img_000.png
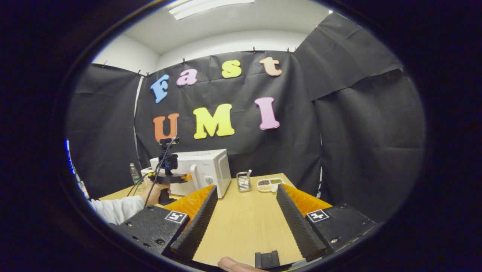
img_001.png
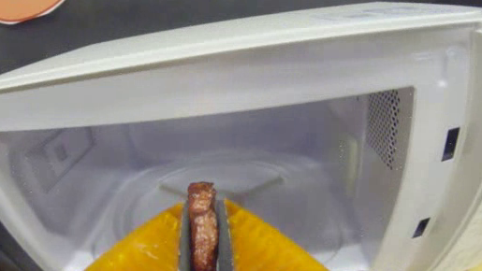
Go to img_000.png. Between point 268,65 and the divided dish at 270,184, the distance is 120 centimeters.
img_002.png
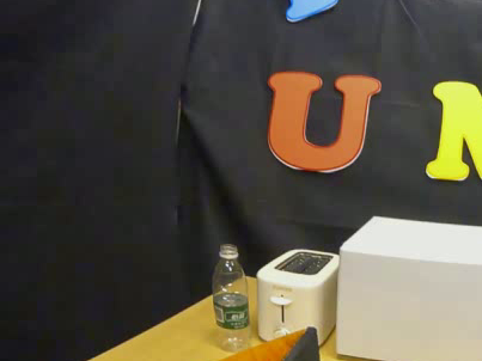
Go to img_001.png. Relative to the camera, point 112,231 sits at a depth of 29 centimeters.
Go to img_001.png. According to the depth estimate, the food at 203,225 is 13 centimeters from the camera.
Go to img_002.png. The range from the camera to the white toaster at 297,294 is 60 centimeters.
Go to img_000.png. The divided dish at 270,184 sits 66 centimeters from the camera.
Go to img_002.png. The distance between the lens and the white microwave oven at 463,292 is 46 centimeters.
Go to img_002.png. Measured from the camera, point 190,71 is 111 centimeters away.
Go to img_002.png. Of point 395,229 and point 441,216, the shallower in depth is point 395,229.
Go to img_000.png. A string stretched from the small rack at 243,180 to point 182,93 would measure 107 centimeters.
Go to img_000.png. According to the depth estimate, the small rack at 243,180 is 69 centimeters from the camera.
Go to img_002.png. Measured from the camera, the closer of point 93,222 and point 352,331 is point 352,331.
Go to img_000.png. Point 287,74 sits 94 centimeters from the camera.
